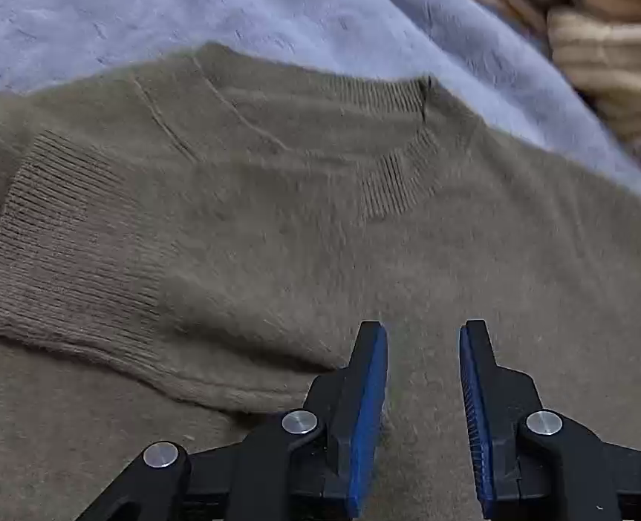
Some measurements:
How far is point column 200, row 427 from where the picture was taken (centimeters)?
14.4 centimeters
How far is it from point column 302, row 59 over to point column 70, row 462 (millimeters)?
197 millimeters
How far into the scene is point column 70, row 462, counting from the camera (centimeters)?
12.3 centimeters
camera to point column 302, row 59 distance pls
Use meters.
0.207 meters
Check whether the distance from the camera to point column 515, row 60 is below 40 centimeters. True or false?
true
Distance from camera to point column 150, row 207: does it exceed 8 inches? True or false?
false
